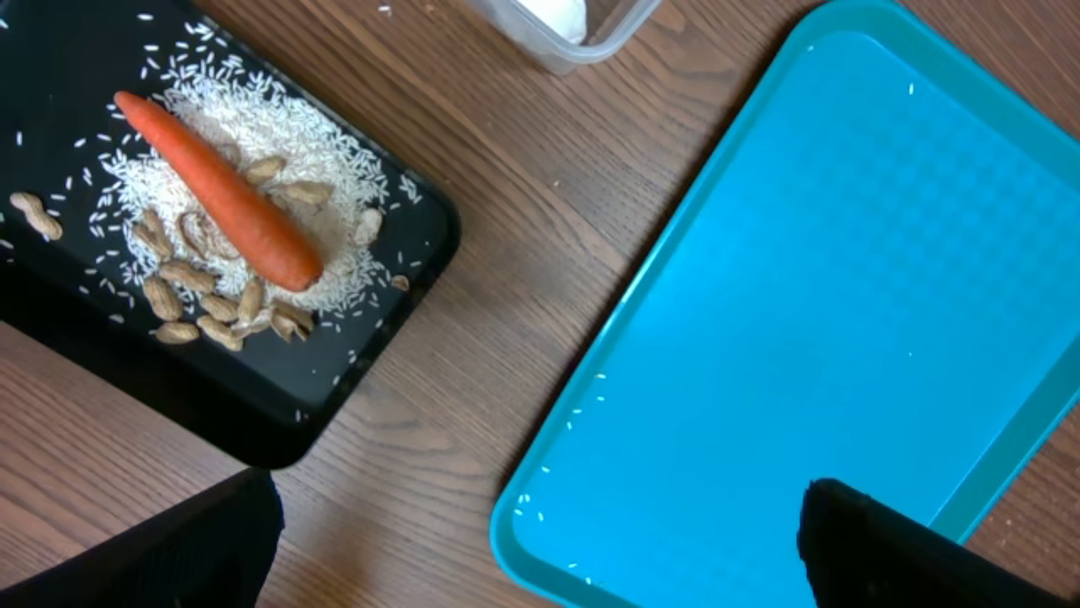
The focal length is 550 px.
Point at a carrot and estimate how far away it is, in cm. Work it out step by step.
Pixel: (272, 244)
Edges: (139, 96), (309, 286)
Size in pixels = sqrt((309 - 139)^2 + (286 - 96)^2) = 255 px
True size: about 13.1 cm
Distance = focal length * true size / size in pixels = 550 * 13.1 / 255 = 28.3 cm
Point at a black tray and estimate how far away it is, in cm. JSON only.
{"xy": [257, 397], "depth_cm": 32.9}
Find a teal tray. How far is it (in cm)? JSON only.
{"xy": [837, 340], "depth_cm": 35.2}
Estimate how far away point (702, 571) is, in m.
0.381
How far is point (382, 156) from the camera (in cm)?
30.3
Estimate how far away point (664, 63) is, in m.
0.310
